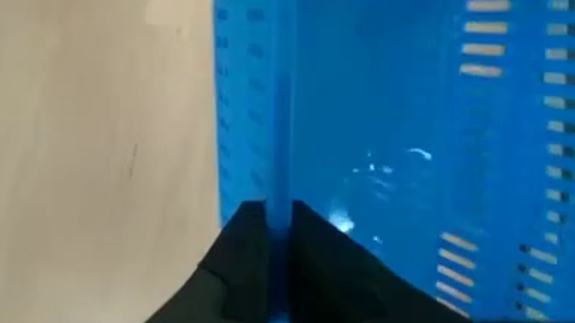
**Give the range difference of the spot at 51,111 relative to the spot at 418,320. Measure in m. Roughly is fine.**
The depth of the spot at 51,111 exceeds that of the spot at 418,320 by 0.23 m.

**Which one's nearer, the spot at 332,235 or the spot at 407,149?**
The nearer to the camera, of the spot at 332,235 and the spot at 407,149, is the spot at 332,235.

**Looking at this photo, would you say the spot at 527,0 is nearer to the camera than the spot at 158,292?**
yep

